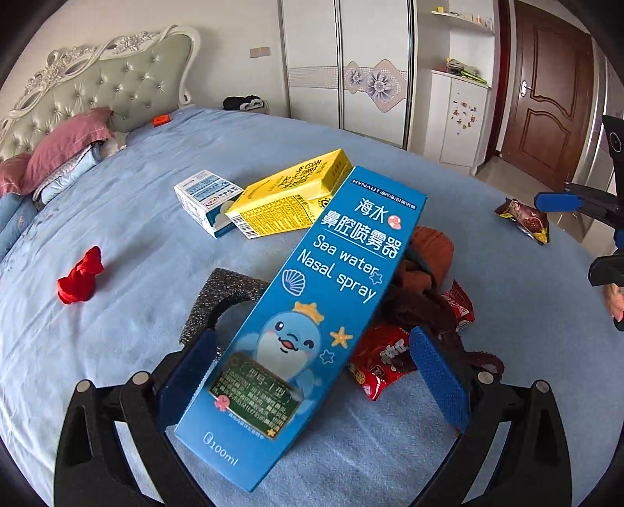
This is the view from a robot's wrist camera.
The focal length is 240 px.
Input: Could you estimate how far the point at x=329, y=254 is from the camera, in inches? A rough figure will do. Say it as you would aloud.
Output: four inches
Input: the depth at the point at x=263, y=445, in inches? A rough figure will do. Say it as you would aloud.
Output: three inches
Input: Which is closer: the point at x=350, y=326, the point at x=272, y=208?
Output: the point at x=350, y=326
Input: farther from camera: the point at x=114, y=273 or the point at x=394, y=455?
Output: the point at x=114, y=273
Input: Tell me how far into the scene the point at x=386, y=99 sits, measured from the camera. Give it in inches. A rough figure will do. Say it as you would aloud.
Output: forty-nine inches
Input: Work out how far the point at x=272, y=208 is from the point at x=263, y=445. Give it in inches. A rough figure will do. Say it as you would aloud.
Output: seven inches
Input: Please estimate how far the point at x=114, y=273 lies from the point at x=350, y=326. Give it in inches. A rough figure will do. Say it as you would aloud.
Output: eleven inches
